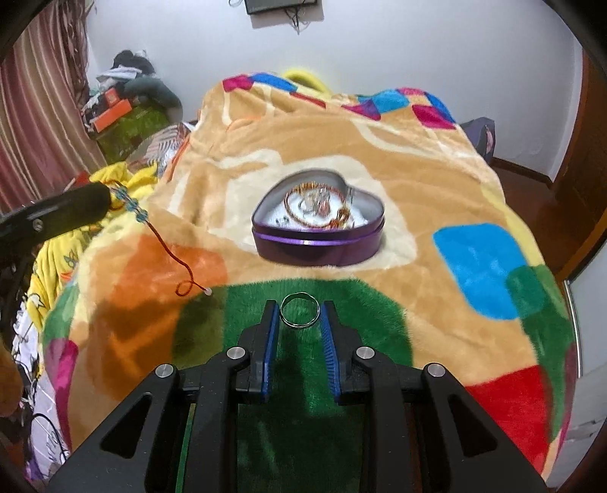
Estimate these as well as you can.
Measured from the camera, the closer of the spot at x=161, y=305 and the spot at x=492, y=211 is the spot at x=161, y=305.
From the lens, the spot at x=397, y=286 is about 0.148 m away.
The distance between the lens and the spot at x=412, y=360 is 0.110 m.
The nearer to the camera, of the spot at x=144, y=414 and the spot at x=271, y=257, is the spot at x=144, y=414.
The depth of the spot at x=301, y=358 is 0.127 m.
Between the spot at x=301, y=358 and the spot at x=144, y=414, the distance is 0.094 m.
